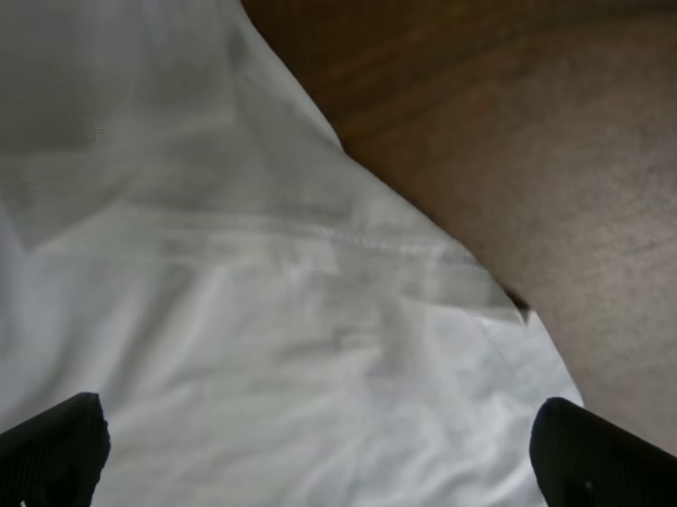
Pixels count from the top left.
Q: The point at (504, 164) is less than 6.6 cm from camera, true? Return JSON.
A: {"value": false}
Q: The point at (26, 95) is less than 31 cm from camera, true? Return JSON.
A: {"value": true}
Q: The point at (387, 206) is less than 6.8 cm from camera, true? Return JSON.
A: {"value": false}
Q: The point at (494, 335) is less than 40 cm from camera, true? Return JSON.
A: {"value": true}
Q: The point at (138, 68) is less than 6.1 cm from camera, true? Return JSON.
A: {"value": false}
Q: The point at (120, 20) is less than 8 cm from camera, true? Return JSON.
A: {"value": false}
